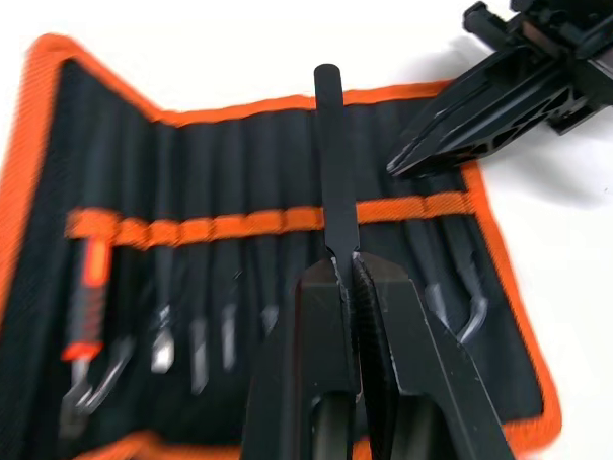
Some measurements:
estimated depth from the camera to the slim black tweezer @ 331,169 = 116 mm
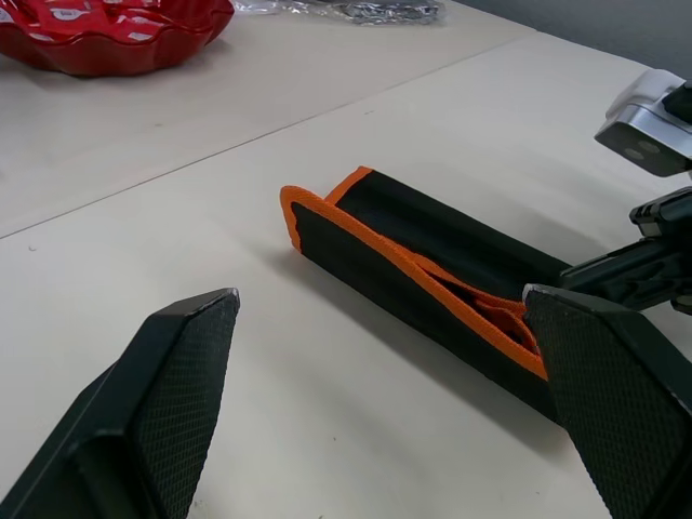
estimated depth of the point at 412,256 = 237 mm
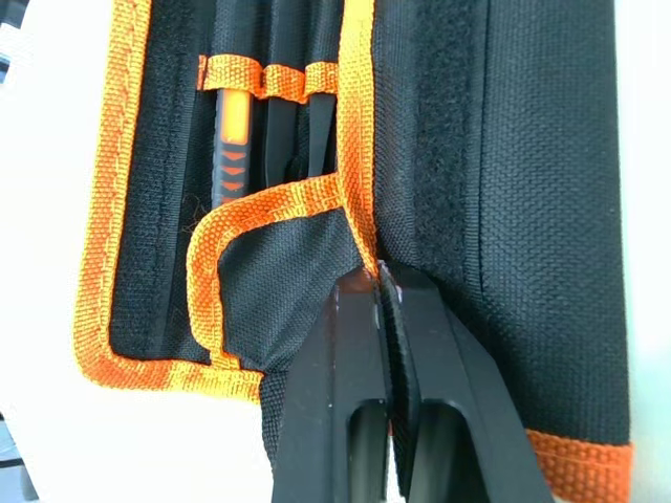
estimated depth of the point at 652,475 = 67 mm
